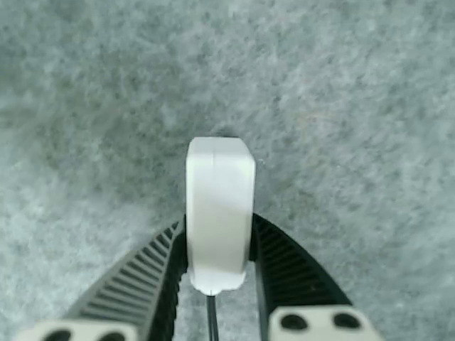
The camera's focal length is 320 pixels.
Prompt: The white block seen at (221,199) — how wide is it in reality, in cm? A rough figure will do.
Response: 2

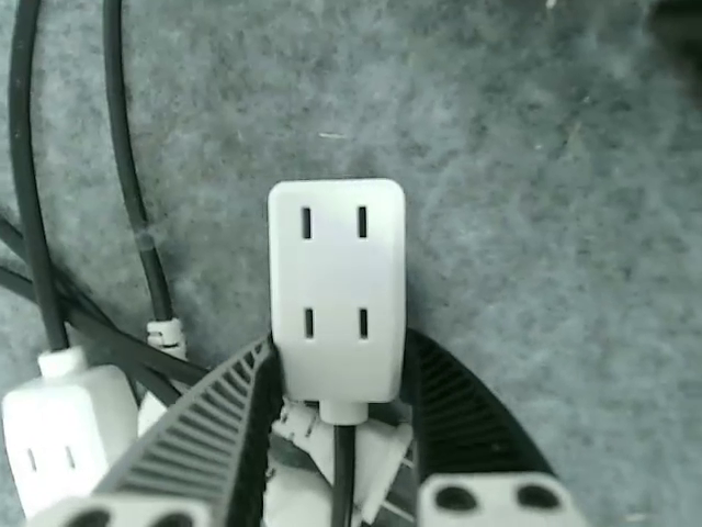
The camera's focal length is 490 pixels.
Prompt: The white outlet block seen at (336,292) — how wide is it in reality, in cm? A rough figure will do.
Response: 3

